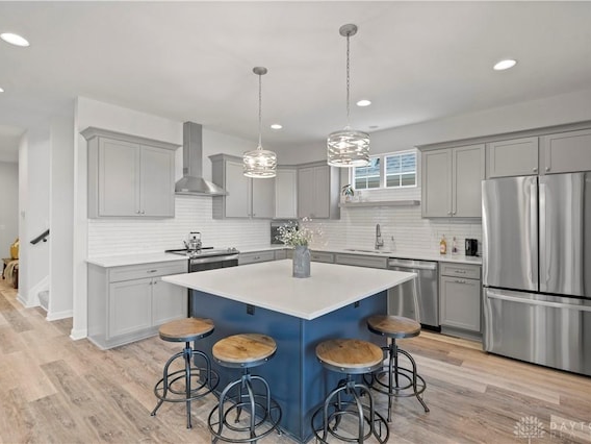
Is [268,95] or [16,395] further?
[268,95]

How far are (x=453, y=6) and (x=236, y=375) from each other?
3.01 metres

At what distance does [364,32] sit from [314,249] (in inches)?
138

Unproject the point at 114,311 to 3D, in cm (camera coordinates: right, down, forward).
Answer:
(-197, 97, 357)

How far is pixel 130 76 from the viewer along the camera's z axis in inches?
129

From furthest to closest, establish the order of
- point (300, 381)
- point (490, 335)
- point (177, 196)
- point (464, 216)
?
point (177, 196) > point (464, 216) > point (490, 335) > point (300, 381)

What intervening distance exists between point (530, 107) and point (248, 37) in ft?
11.4

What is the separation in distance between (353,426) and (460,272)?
7.94 ft

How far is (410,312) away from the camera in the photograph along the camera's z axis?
14.1 ft

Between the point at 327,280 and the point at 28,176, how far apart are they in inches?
217

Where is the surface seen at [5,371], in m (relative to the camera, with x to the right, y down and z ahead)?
(-2.69, 1.39, 3.04)

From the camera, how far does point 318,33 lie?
2.51m

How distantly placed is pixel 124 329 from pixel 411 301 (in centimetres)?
349

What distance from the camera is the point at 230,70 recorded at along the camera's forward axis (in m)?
3.13

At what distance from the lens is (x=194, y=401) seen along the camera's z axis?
2567mm

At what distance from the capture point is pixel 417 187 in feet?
16.2

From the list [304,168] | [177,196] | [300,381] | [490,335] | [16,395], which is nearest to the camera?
[300,381]

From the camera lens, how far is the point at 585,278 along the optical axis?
2.99 metres

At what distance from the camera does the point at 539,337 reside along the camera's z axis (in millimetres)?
3181

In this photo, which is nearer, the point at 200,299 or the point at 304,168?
the point at 200,299

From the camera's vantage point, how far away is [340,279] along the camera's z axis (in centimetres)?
269

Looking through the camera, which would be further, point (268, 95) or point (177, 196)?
point (177, 196)

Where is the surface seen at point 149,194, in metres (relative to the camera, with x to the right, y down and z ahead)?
(-1.92, -0.36, 4.30)
